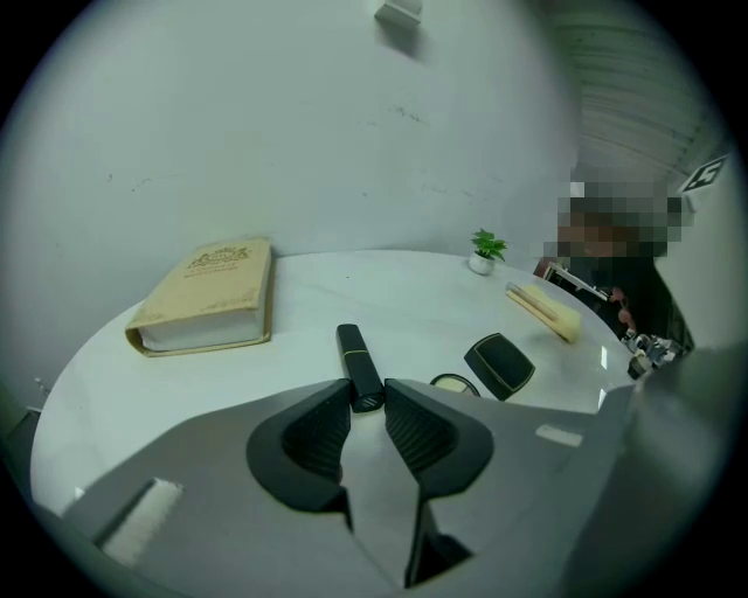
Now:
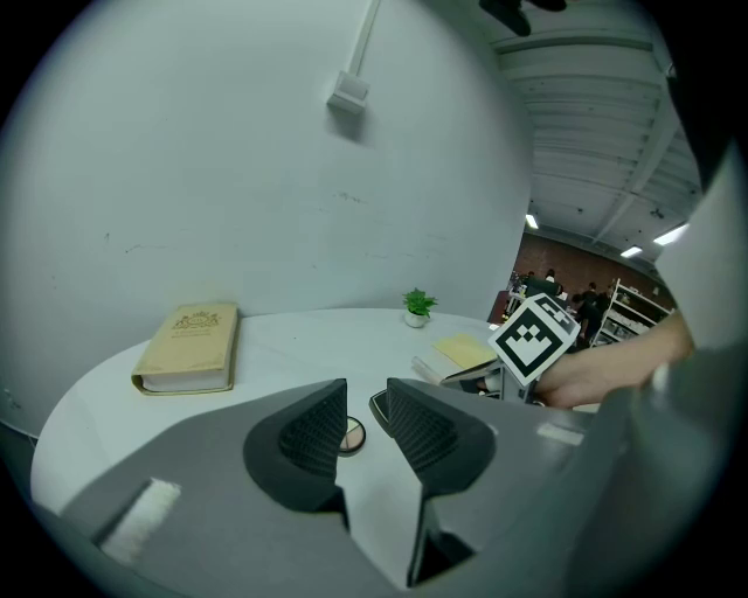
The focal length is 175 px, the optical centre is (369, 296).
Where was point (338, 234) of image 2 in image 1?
[394, 156]
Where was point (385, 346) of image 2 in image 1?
[457, 290]
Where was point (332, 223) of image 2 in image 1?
[387, 143]
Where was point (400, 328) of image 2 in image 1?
[464, 275]
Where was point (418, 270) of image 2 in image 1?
[476, 214]
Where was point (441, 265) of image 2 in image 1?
[497, 213]
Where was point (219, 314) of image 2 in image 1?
[248, 248]
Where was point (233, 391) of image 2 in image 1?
[269, 344]
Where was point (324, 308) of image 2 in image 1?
[374, 249]
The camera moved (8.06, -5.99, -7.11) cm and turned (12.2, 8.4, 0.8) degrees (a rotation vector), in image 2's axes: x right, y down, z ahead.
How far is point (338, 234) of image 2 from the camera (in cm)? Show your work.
Same point in image 1: (394, 156)
Lens distortion: too large to triangulate
Depth by eye: about 44.9 cm
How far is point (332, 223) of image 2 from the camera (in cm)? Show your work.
Same point in image 1: (387, 143)
Lens distortion: too large to triangulate
Depth by eye: about 42.8 cm
